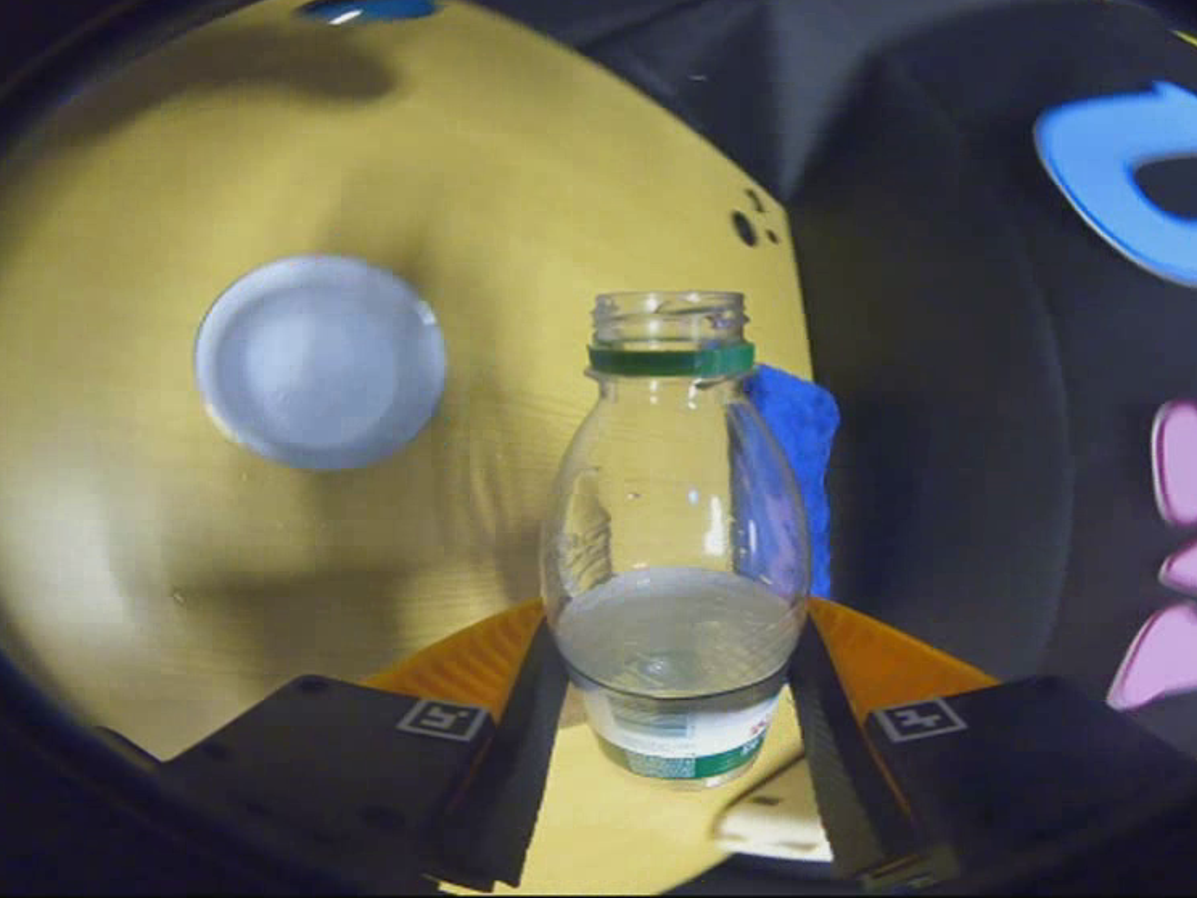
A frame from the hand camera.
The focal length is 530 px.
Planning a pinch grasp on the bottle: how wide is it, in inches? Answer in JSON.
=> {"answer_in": 2.2}
